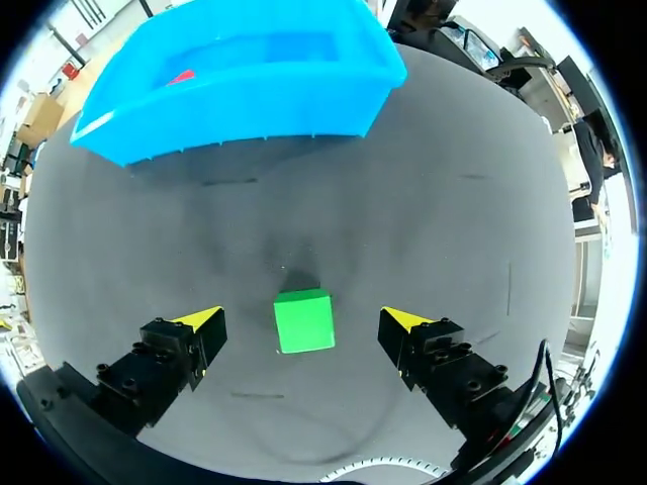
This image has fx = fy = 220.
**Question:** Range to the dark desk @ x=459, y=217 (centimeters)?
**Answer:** Roughly 13.8 centimeters

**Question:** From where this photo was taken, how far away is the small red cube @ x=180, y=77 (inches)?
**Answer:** Roughly 4.2 inches

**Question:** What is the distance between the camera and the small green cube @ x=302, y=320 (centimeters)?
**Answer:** Roughly 9.9 centimeters

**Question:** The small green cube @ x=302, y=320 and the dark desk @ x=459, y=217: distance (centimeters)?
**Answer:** Roughly 13.7 centimeters

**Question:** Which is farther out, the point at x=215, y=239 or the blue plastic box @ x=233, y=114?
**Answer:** The point at x=215, y=239

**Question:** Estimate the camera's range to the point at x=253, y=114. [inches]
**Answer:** Roughly 4.2 inches

